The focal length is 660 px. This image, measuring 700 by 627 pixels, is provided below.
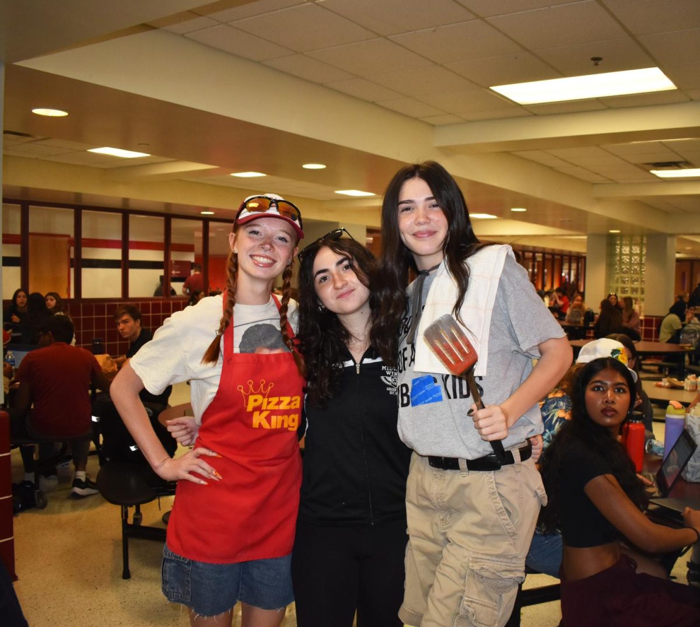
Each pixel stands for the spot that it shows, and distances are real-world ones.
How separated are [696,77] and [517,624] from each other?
4.63 meters

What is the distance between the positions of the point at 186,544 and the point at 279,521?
0.27 m

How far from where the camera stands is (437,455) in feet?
5.38

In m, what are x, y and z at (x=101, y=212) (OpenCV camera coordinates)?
(-4.48, -1.81, 11.95)

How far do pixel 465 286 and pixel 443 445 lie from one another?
0.40 m

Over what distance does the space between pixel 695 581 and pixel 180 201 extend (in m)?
9.84

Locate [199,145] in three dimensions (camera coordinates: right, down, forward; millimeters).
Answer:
(-1298, -1449, 5734)

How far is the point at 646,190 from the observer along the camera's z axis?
35.4ft

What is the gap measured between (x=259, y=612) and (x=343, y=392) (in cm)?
68

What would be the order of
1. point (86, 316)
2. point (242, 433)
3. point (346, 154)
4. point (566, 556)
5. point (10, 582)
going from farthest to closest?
point (86, 316) → point (346, 154) → point (566, 556) → point (242, 433) → point (10, 582)

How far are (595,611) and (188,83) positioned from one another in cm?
375

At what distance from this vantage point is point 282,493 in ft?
6.24

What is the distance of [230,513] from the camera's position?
1854 millimetres

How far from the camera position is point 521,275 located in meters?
1.66

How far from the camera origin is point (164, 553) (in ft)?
6.40

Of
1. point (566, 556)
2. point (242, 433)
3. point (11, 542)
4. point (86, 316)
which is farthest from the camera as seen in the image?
point (86, 316)

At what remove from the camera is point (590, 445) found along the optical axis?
2.38 metres

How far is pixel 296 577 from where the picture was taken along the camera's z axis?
1.89 m

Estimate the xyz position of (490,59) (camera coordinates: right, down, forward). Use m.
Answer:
(0.97, -1.76, 4.61)

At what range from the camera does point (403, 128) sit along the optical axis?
20.9 feet

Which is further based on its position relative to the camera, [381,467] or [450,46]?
[450,46]

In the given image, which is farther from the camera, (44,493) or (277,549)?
(44,493)
